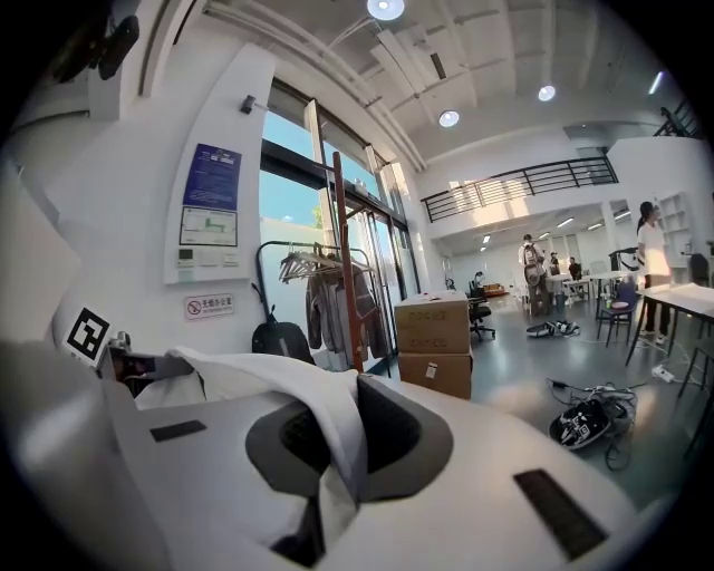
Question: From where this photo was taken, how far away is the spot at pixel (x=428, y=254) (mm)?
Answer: 4035

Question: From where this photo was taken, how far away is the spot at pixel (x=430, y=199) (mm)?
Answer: 4518

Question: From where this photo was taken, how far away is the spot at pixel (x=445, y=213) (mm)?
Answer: 4384

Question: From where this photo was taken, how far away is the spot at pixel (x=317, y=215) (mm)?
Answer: 1818

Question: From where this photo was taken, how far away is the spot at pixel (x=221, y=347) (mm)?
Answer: 668

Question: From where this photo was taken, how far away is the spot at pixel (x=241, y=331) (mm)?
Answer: 758

